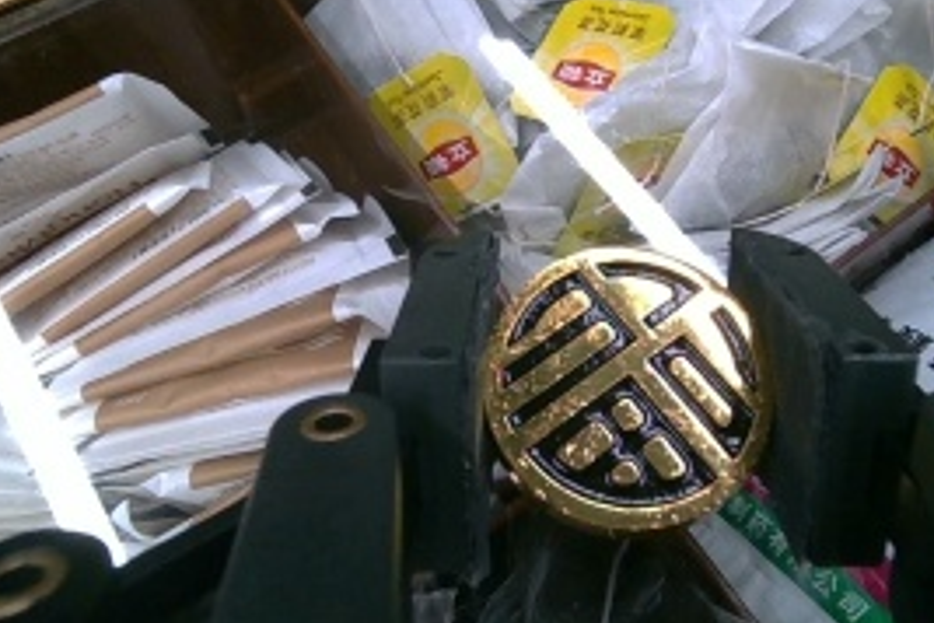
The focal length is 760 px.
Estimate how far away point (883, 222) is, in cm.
13.0
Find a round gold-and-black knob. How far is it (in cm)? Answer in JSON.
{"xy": [631, 390], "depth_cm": 8.1}
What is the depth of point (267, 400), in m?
0.123
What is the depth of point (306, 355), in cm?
12.9
